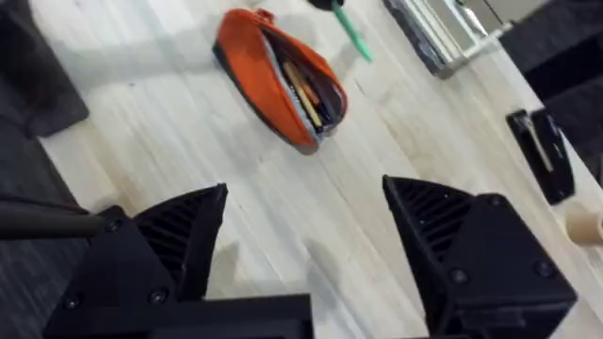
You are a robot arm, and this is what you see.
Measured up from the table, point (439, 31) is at 2.3 in.
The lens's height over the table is 20.4 in.
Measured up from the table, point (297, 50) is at 4.0 in.
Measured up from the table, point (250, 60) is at 2.4 in.
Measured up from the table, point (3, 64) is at 0.6 in.
